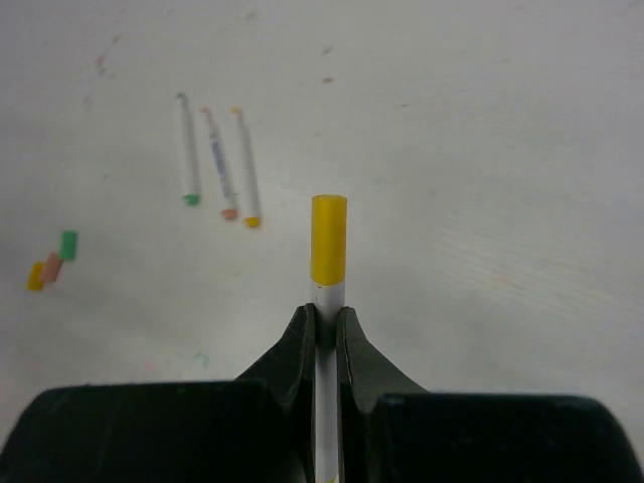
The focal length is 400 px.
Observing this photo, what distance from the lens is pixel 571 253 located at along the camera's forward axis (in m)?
0.265

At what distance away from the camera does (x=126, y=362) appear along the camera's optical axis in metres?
0.366

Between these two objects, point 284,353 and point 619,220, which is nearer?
point 284,353

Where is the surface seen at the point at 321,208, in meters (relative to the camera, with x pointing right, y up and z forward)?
(-0.003, 0.013, 0.130)

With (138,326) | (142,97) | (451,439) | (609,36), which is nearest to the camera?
(451,439)

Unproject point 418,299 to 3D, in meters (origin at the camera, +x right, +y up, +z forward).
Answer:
(0.065, -0.038, 0.293)

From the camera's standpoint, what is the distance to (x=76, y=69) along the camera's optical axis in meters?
0.422

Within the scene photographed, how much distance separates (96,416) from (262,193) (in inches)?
12.38

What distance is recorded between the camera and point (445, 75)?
11.89 inches

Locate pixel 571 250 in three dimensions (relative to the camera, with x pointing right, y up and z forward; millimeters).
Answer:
(163, -1, 266)

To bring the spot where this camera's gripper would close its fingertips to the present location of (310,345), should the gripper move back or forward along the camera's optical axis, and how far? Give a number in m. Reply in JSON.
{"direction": "back", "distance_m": 0.045}

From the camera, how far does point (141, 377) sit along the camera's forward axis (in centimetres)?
35.9

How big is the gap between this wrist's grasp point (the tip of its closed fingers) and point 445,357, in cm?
16.9

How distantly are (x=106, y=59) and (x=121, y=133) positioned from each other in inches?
3.45

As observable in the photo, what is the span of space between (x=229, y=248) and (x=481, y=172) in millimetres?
212

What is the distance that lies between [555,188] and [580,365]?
0.120 meters

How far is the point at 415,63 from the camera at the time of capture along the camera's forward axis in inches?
12.21

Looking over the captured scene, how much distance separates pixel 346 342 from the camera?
10.3 centimetres

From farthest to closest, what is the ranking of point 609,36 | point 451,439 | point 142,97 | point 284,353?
point 142,97, point 609,36, point 284,353, point 451,439

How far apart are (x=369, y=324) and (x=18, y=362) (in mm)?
374

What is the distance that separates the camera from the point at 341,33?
331mm

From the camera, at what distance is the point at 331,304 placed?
13.7 centimetres

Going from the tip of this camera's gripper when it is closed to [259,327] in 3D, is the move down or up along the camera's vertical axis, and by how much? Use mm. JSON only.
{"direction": "down", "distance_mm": 48}

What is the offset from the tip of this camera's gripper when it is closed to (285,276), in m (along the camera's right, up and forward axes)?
(-0.035, -0.005, 0.177)

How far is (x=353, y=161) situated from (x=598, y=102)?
175mm

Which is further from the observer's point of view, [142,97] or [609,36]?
[142,97]

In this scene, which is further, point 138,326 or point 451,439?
point 138,326
